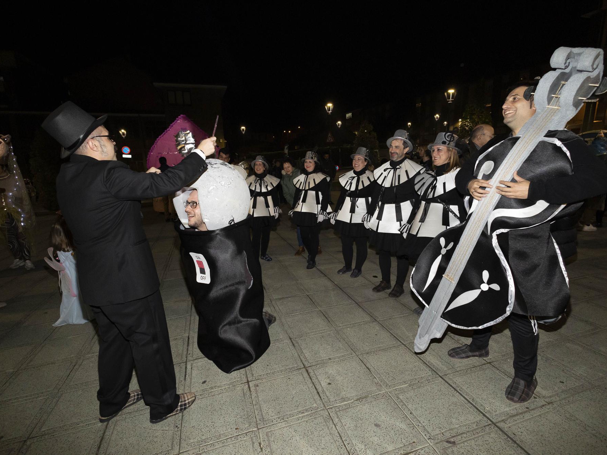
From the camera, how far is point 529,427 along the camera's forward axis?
2079 mm

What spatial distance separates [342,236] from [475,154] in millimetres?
2872

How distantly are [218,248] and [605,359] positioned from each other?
357 centimetres

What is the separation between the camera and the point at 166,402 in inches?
90.7

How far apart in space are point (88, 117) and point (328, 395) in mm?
2660

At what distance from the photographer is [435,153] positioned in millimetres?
3443

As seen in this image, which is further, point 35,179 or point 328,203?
point 35,179

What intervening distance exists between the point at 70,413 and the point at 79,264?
1.31 meters

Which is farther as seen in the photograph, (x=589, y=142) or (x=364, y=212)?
(x=589, y=142)

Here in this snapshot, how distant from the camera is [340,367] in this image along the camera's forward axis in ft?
9.24

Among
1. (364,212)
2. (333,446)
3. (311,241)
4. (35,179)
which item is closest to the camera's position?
(333,446)

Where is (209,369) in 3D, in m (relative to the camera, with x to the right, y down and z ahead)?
(-0.88, 1.33, 2.90)

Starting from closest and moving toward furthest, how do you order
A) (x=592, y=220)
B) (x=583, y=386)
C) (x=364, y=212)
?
(x=583, y=386) < (x=364, y=212) < (x=592, y=220)

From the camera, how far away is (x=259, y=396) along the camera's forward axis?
252cm

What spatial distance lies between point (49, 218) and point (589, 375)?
16.8m

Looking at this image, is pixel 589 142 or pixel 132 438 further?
pixel 589 142

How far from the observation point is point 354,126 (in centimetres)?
6188

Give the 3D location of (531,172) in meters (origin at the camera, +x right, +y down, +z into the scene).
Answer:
(1.43, -0.34, 1.92)

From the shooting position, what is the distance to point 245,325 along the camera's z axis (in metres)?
2.93

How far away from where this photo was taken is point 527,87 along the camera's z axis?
2.19 m

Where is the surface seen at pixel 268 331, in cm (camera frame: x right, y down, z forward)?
(-39, 119, 351)

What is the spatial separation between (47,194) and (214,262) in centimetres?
1489

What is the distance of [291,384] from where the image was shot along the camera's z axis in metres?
2.64
